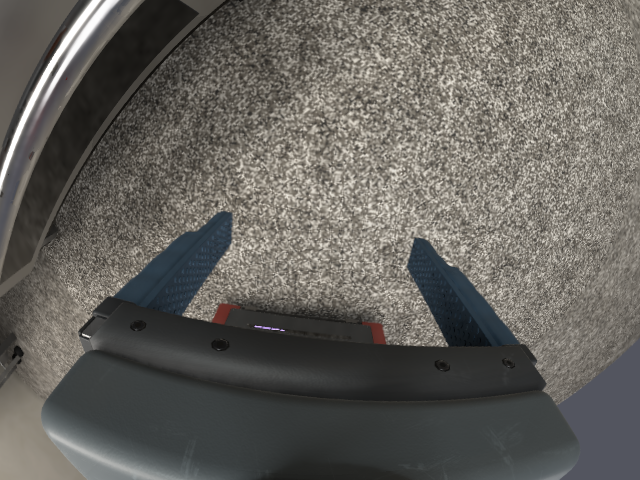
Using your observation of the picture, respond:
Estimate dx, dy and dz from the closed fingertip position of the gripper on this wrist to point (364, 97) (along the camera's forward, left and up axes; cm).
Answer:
(48.0, -11.0, 35.9)

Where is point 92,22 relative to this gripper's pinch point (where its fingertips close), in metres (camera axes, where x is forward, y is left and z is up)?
(-0.066, 0.182, 0.173)

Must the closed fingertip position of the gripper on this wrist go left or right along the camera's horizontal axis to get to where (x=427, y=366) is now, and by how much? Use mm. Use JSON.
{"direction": "right", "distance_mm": 27}

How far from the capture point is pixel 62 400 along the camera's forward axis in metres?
0.039

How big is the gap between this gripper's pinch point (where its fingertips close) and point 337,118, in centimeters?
59.3

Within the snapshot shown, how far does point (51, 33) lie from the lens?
0.192 meters

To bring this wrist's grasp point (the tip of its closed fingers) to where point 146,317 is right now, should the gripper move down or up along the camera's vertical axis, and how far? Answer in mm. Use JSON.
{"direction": "down", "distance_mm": 21}

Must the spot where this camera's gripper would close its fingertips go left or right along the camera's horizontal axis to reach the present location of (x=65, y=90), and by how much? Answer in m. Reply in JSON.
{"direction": "left", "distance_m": 0.232}

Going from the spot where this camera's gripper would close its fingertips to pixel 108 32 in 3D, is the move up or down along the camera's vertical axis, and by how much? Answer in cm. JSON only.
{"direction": "up", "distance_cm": 17.3}

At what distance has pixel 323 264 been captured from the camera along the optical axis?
0.888 m

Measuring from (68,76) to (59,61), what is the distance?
18mm

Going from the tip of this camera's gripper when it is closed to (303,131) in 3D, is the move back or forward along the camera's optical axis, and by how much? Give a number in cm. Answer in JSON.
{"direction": "forward", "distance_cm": 52.0}

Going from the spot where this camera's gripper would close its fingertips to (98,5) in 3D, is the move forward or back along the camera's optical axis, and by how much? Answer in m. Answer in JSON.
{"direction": "back", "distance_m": 0.074}

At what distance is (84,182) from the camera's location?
78.1 cm

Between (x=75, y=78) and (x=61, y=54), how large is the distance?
3.0 centimetres

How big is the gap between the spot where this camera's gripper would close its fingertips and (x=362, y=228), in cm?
64.1

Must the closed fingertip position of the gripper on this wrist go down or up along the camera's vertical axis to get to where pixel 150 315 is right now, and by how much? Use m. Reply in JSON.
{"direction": "down", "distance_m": 0.021}

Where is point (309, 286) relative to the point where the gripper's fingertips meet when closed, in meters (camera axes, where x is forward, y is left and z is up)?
(0.713, 0.034, -0.144)

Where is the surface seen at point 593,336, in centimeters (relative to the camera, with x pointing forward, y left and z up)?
(106.3, -146.2, -51.6)

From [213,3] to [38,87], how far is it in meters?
0.415
